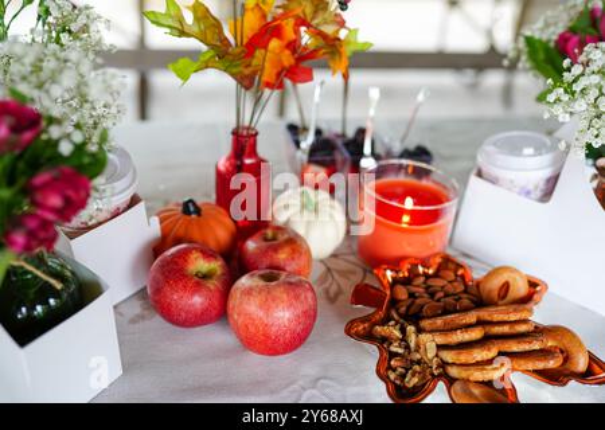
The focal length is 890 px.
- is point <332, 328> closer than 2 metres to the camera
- yep
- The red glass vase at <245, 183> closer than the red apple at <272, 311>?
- nope
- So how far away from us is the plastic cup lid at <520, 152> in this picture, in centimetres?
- 92.2 centimetres
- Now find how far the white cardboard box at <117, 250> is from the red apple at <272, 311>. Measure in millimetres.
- 164 millimetres
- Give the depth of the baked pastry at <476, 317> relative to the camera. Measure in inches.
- 31.1 inches
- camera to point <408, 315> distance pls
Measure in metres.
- 0.818 metres
